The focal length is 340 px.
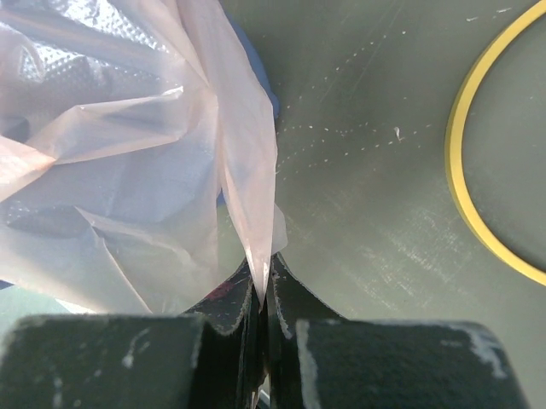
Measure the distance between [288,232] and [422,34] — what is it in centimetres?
22.0

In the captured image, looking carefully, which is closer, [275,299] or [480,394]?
[480,394]

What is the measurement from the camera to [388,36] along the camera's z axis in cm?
29.7

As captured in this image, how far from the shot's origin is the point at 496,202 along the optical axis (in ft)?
0.93

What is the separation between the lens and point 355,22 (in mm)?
305

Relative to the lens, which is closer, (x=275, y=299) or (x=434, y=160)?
(x=275, y=299)

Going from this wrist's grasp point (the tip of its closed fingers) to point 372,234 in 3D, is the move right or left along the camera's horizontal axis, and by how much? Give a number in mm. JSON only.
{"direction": "right", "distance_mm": 100}

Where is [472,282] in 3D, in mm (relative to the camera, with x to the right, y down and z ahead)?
(179, 68, 298)

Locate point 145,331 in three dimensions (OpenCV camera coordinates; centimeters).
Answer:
(-1.3, 1.2, 3.3)

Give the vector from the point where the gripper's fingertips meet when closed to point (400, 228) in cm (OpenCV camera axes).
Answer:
(12.4, 0.0, 16.5)

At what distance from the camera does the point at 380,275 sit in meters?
0.33

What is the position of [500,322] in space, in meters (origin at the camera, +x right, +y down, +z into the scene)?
(0.202, 0.102, 0.294)

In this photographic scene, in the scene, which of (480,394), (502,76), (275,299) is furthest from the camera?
(502,76)

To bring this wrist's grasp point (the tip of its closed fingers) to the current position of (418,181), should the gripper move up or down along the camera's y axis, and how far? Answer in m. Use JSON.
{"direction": "up", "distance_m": 0.044}

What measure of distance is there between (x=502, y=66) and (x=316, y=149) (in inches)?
6.62

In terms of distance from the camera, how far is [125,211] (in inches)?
6.04

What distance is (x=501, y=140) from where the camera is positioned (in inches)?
10.90

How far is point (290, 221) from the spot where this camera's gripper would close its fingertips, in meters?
0.20

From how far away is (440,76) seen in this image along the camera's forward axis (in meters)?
0.29

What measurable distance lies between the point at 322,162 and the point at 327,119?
0.04 meters

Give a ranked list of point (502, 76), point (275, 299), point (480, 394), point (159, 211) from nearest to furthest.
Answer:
point (480, 394) → point (275, 299) → point (159, 211) → point (502, 76)

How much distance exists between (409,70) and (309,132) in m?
0.10

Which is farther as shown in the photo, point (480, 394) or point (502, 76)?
point (502, 76)

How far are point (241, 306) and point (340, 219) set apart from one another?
260 millimetres

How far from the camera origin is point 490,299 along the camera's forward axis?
0.29 meters

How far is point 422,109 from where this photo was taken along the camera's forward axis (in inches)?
11.60

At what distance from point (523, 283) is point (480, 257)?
39mm
